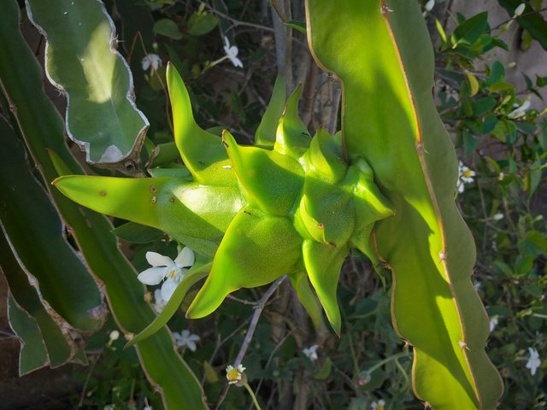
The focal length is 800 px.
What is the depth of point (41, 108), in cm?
43.9
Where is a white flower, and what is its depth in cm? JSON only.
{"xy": [167, 271], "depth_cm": 40.2}
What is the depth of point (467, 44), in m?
0.525
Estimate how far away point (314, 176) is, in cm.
33.3
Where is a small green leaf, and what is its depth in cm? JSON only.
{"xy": [469, 30], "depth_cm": 52.2}
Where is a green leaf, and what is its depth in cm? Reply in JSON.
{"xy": [197, 138], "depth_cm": 35.7}
